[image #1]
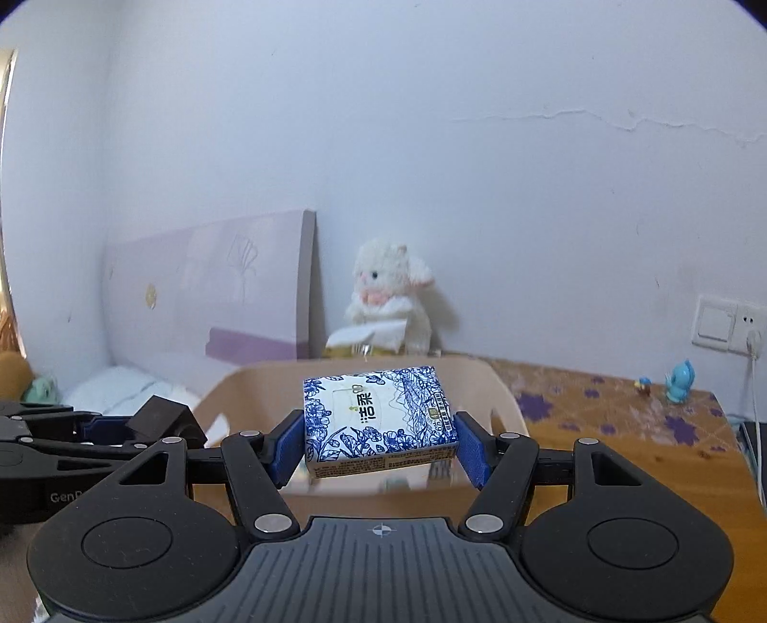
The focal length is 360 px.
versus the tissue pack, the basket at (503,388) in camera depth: farther
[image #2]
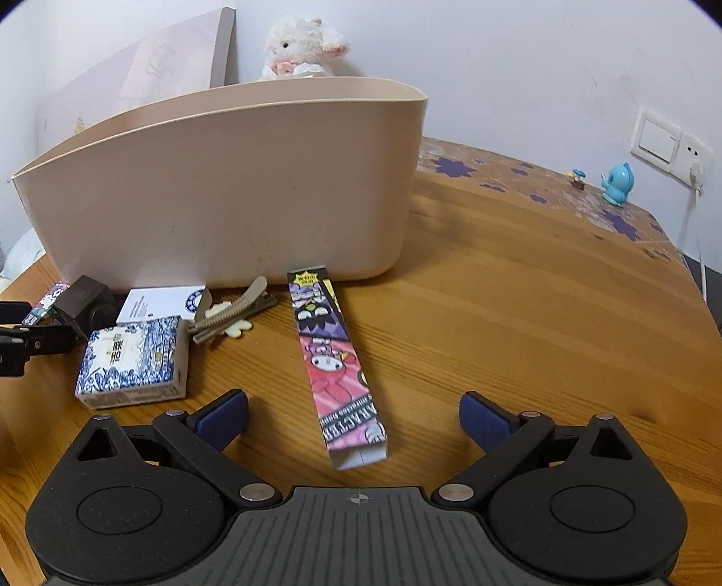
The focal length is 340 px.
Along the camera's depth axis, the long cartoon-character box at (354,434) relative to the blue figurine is closer.
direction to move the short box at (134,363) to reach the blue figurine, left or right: right
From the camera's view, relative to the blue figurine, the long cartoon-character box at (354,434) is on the left.
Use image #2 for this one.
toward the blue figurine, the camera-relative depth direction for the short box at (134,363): farther
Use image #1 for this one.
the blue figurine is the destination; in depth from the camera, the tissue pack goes farther
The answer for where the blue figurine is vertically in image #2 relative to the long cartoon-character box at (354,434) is up.
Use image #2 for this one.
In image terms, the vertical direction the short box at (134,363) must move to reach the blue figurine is up.
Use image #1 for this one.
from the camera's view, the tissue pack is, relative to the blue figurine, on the left.
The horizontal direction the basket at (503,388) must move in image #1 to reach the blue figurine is right.
